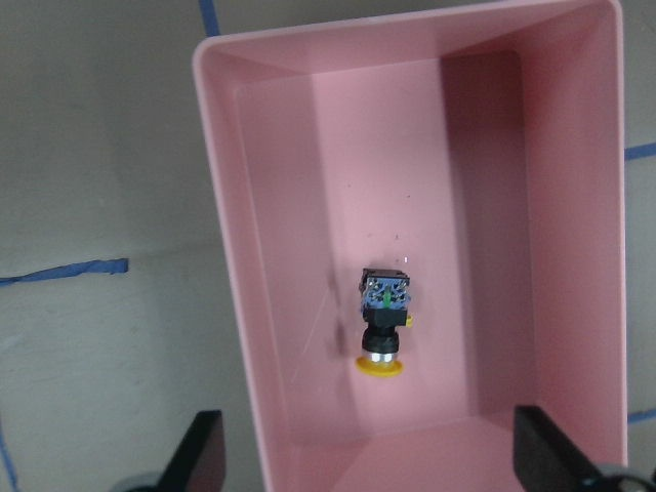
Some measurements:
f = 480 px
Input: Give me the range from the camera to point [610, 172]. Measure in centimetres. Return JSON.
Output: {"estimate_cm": 28.8}
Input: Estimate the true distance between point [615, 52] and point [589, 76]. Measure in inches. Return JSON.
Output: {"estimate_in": 0.9}
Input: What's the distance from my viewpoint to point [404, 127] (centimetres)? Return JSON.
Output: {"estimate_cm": 36.3}
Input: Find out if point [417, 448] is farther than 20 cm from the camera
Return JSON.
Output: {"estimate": true}
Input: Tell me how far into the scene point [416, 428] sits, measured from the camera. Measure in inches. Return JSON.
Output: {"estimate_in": 16.1}
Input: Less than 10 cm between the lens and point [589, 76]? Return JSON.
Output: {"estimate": false}
